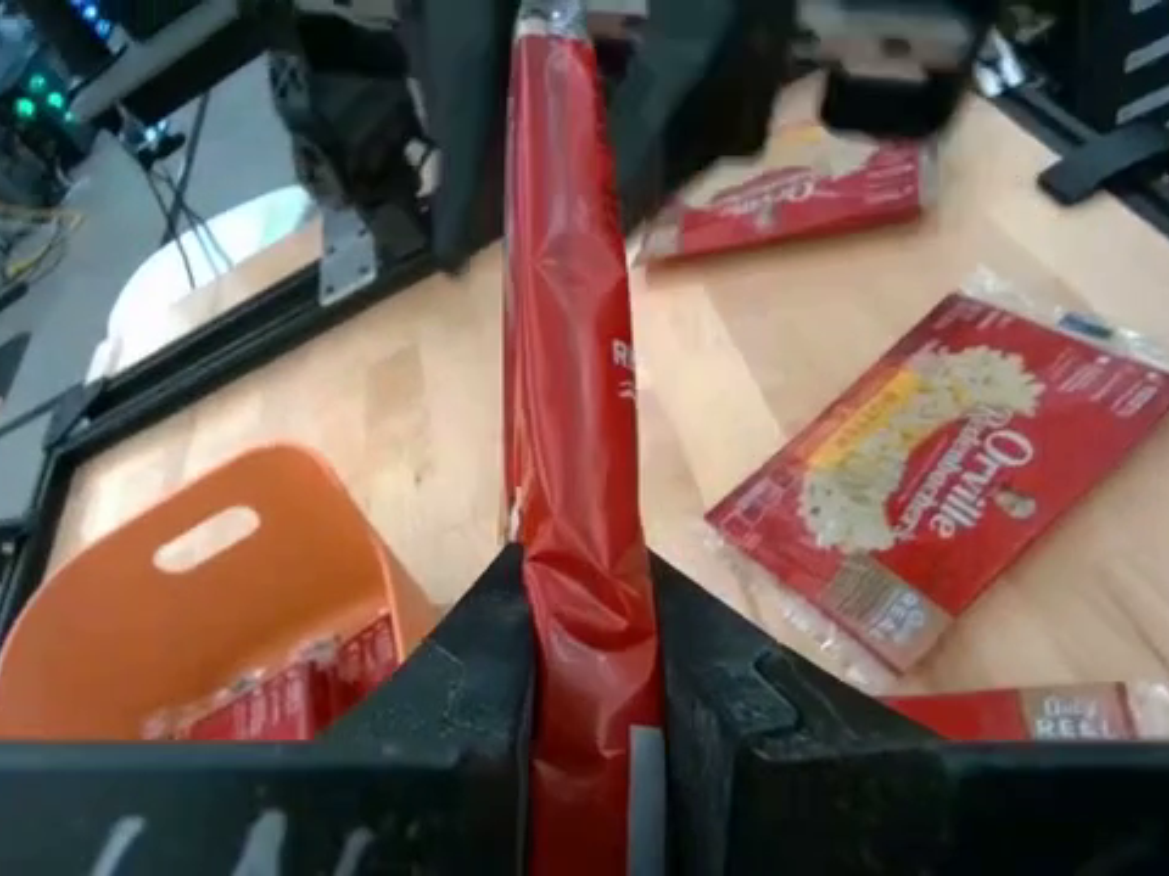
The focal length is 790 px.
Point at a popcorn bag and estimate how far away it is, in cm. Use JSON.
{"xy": [1009, 402], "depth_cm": 31.9}
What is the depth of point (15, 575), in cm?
59.6
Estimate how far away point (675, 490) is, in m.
0.388
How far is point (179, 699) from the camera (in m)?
0.416
